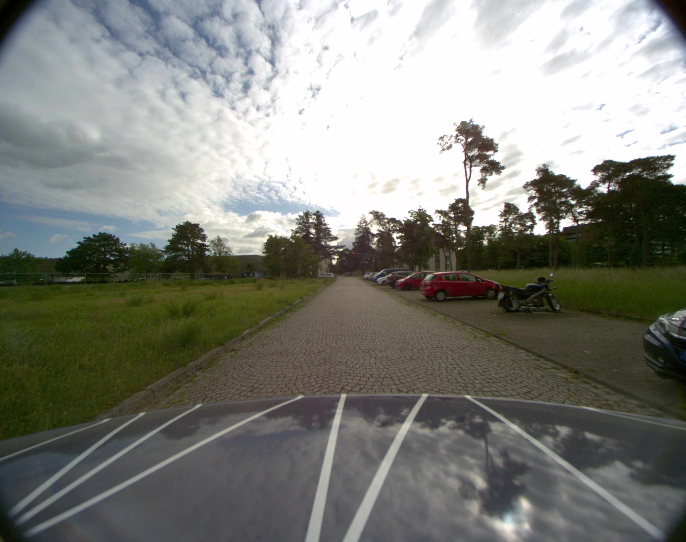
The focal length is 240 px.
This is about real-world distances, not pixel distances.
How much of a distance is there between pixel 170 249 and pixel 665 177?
106m

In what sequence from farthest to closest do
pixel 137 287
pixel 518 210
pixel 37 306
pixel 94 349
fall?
pixel 518 210
pixel 137 287
pixel 37 306
pixel 94 349

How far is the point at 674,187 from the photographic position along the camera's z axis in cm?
3402

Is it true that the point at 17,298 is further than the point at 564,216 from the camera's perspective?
No

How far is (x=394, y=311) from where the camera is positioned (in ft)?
33.1

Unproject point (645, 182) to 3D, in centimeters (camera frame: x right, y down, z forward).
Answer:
(4582, -1380, 3662)

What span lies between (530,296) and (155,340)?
10.5m

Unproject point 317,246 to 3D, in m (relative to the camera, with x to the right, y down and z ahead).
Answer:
(-8.21, -8.49, 75.09)

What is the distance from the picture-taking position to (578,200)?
42824 mm

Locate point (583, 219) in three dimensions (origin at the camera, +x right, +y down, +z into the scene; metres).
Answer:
(53.27, -12.04, 53.54)

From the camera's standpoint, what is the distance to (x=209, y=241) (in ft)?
249

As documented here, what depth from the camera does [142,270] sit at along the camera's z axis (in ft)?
254

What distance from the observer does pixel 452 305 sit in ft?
38.6

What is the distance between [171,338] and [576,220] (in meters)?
64.8

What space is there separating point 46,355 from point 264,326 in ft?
14.4

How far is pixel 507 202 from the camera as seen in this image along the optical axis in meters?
74.6

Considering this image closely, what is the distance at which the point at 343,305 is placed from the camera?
1130 centimetres

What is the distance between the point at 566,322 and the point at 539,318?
0.68 m

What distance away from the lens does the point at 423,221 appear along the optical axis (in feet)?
209

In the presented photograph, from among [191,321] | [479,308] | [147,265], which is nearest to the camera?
[191,321]

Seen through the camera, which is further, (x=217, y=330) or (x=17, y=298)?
(x=17, y=298)

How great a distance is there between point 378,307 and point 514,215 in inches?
3148

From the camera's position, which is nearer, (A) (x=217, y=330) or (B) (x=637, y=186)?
(A) (x=217, y=330)
